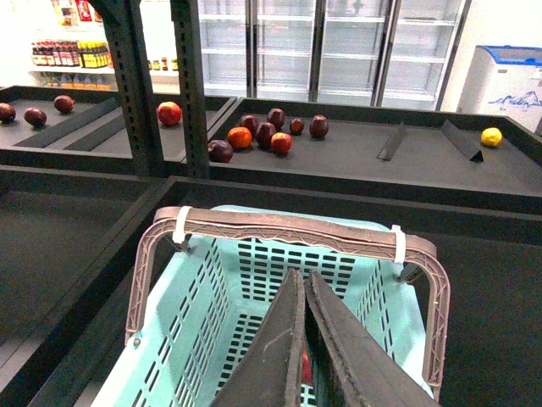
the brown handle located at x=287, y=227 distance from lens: 307mm.
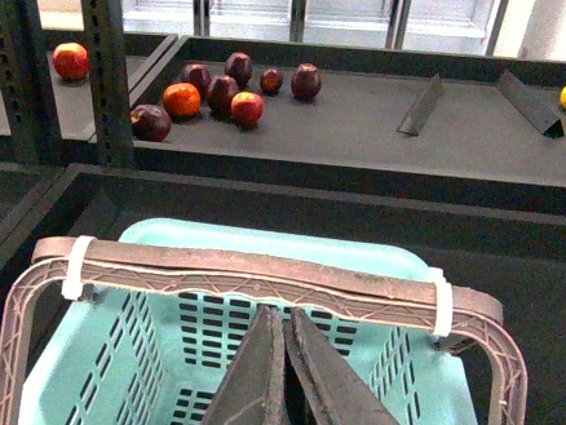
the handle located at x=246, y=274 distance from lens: 278mm.
